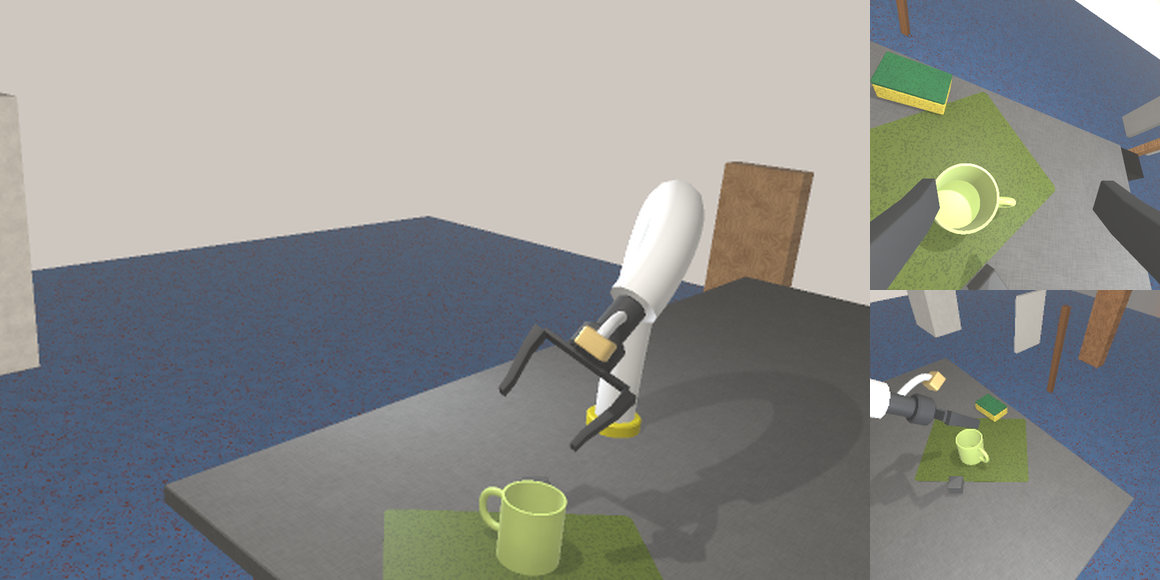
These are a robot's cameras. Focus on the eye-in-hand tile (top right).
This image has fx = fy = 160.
The z-distance from the camera to the sponge at column 911, row 83 is 24.7cm.
Between pixel column 952, row 41 and pixel column 1012, row 222, the lens is nearest to pixel column 1012, row 222.
As the crow flies, pixel column 1012, row 222 to the mug at column 968, row 198 is 8.5cm.
Pixel column 1092, row 128 is more remote from the camera than pixel column 908, row 139 by 178.2cm.
From the lens, the mug at column 968, row 198 is about 24.3cm away.
The camera depth at pixel column 954, row 181 is 24.4cm.
